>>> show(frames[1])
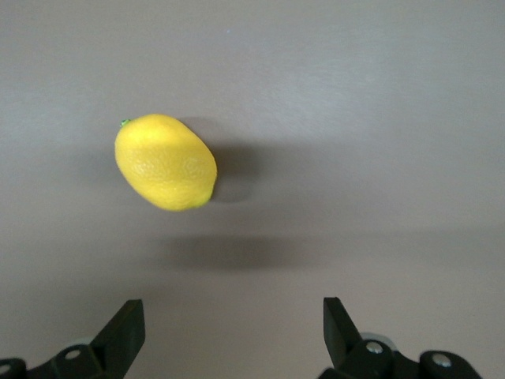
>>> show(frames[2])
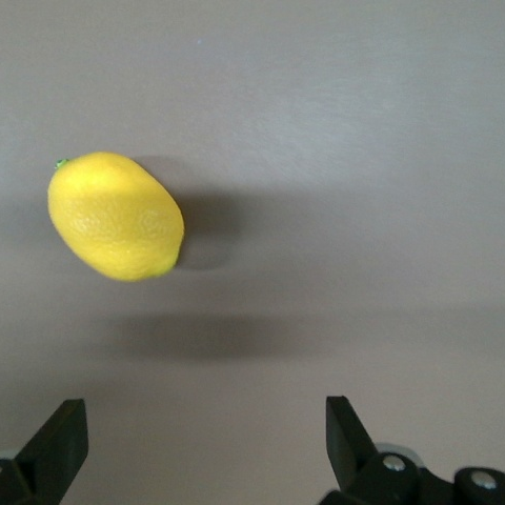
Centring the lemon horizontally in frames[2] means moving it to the right.
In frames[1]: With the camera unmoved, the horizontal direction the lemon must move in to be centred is right.
